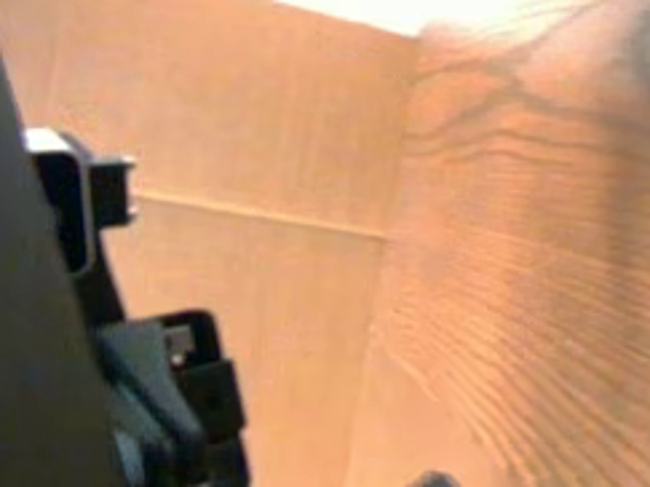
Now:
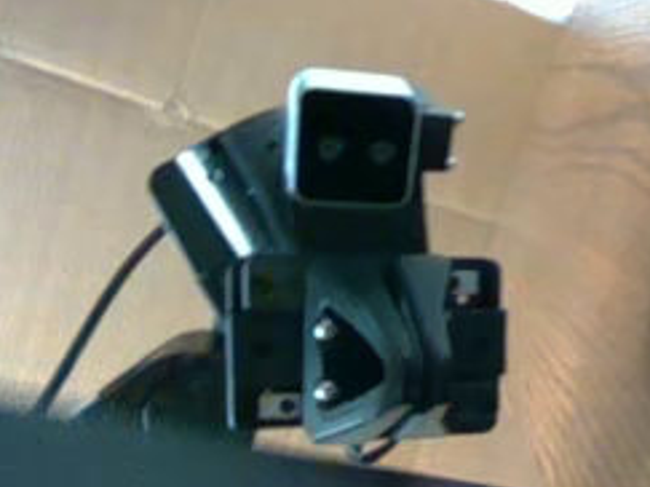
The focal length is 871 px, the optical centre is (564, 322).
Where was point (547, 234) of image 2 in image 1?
[440, 230]
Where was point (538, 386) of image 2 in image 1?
[461, 370]
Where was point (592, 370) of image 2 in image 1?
[512, 336]
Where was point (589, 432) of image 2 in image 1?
[521, 391]
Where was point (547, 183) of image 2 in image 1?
[430, 184]
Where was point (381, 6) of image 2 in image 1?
[235, 42]
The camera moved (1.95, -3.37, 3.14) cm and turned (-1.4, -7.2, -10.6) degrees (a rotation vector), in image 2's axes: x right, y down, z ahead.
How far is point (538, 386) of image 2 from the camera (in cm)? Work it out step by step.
In image 1: (461, 370)
Lens distortion: small
Without the rotation = (461, 370) rotated by (1.4, 7.2, 10.6) degrees = (565, 339)
Shift in y = 339 − 386 = -47 px
Pixels from centre = 339 − 322 = 17 px
Depth = (focal length × move down − pixels from centre × move ahead) / shift = (871 × (-3.37) − 17 × 3.14) / (-47) = (-2935.27 − 53.38) / (-47) = -2988.65 / (-47) = 63.6 cm
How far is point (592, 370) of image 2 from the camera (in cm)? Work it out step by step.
In image 1: (512, 336)
Lens distortion: small
Without the rotation = (512, 336) rotated by (1.4, 7.2, 10.6) degrees = (621, 315)
Shift in y = 315 − 370 = -55 px
Pixels from centre = 315 − 322 = -7 px
Depth = (focal length × move down − pixels from centre × move ahead) / shift = (871 × (-3.37) − (-7) × 3.14) / (-55) = (-2935.27 − (-21.98)) / (-55) = -2913.29 / (-55) = 53.0 cm
